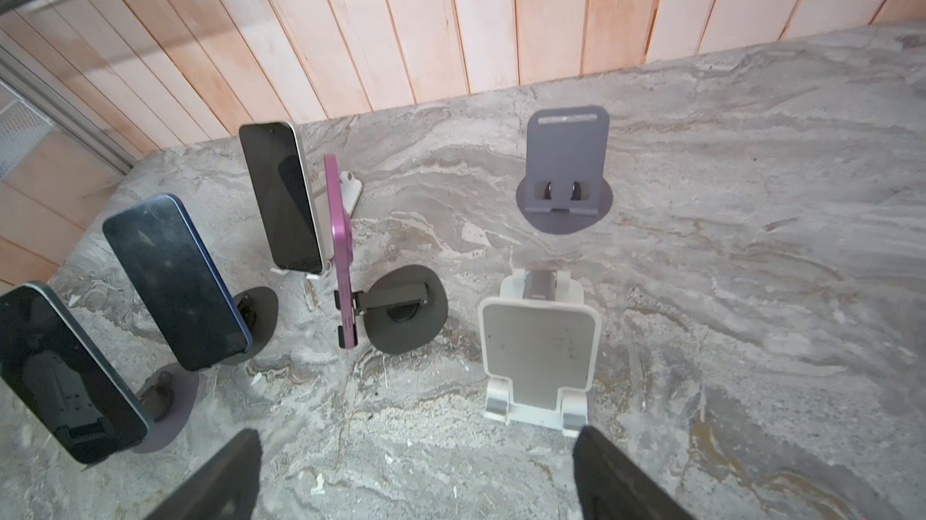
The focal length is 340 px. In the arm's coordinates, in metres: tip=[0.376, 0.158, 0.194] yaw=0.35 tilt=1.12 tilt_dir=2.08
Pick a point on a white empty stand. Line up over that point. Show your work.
White empty stand: pixel (537, 355)
Spot straight below the gripper: (494, 485)
Gap right in the image ≈ 0.044 m
Gap up in the image ≈ 0.059 m
Image right, in the arm's axes = (cos(yaw), sin(yaw)) = (cos(0.35), sin(0.35)) = (0.939, 0.343)
Image up, in the arm's axes = (-sin(yaw), cos(yaw)) = (-0.343, 0.939)
Move = gap right × image right + gap up × image up = 0.044 × (0.939, 0.343) + 0.059 × (-0.343, 0.939) = (0.021, 0.070) m
Target = tip + move = (0.376, 0.158) + (0.021, 0.070) = (0.397, 0.228) m
Distance to move = √(0.021² + 0.070²) = 0.073 m
Already lined up (within 0.02 m)? 0.073 ≥ 0.02, so no
